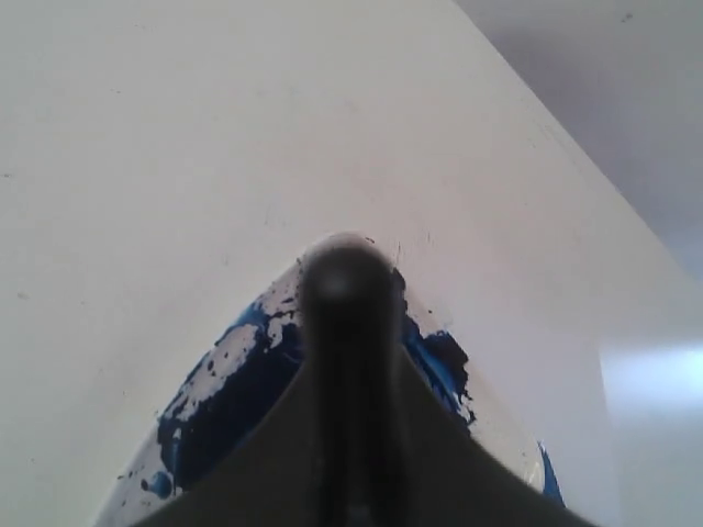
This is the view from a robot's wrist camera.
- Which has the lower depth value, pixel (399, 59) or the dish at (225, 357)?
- The dish at (225, 357) is in front.
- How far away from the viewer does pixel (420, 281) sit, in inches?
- Approximately 15.2 in.
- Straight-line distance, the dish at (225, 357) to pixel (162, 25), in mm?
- It's about 191 mm.
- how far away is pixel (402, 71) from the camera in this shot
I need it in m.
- Around 0.460 m.
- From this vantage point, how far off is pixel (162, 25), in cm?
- Its depth is about 30.9 cm.
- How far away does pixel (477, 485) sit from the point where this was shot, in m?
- Looks like 0.067 m.
